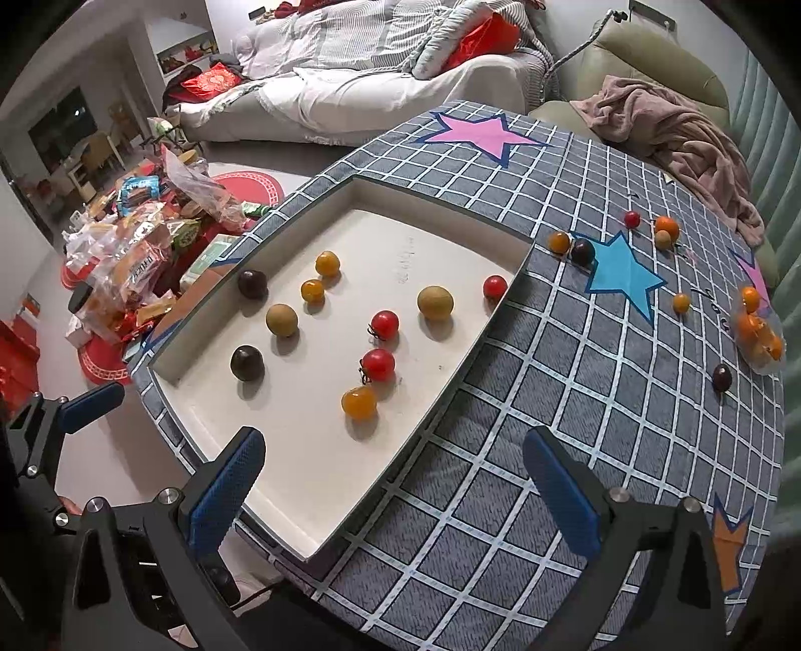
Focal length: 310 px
**Estimate the camera-relative 3D coordinates of the blue star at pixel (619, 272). Units: centimetres. Axes: x forward, y right, z up.**
(25.7, 24.0, 7.5)

